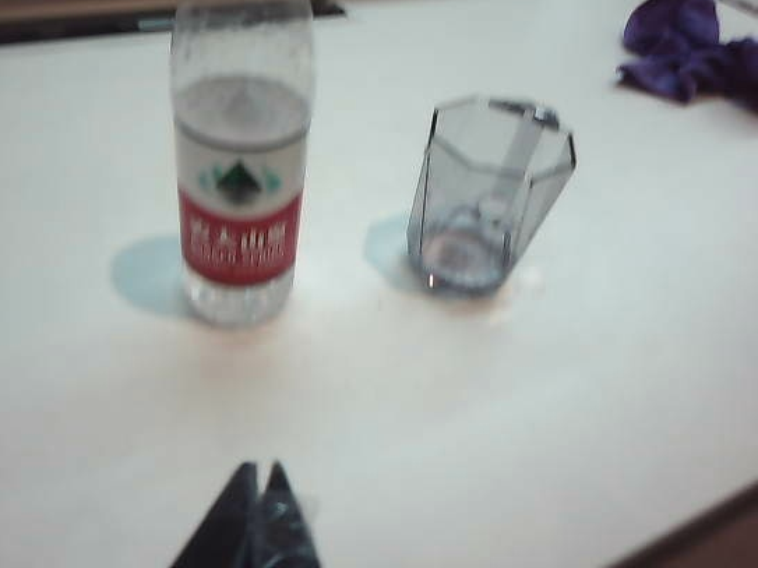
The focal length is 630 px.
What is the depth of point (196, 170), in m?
0.28
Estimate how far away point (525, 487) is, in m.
0.30
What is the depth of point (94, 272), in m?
0.37
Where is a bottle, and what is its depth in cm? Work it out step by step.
Pixel: (242, 162)
Edge pixels: (172, 112), (310, 112)
Span in the image = 310 − 172 = 138 px
Real span ≈ 5.9 cm
Distance = focal length × real span / span in the image = 630 × 5.9 / 138 = 26.9 cm
